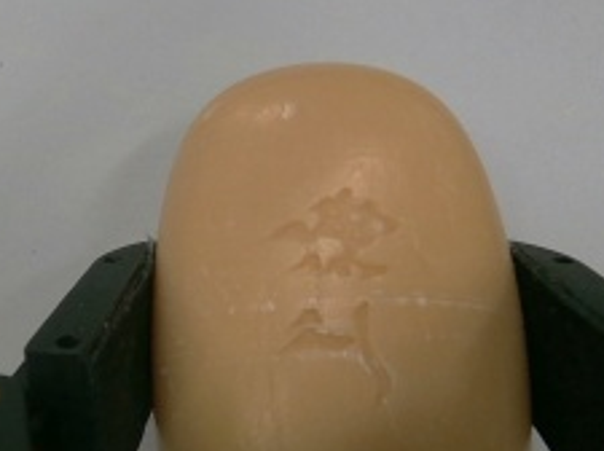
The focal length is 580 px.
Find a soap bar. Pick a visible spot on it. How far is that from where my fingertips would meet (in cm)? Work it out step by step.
Where the fingertips would meet: at (318, 288), depth ≈ 11.4 cm
Soap bar: at (342, 385), depth ≈ 7.5 cm
Forward = object depth - fingertip depth = 7.5 - 11.4 = -3.9 cm
Right of the fingertips ≈ 0.0 cm
Down from the fingertips ≈ 1.0 cm
Distance = sqrt(forward^2 + right^2 + down^2) = sqrt((-3.9)^2 + 0.0^2 + 1.0^2) = 4.0 cm
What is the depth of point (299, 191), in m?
0.084
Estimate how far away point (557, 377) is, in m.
0.081
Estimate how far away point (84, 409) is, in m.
0.067
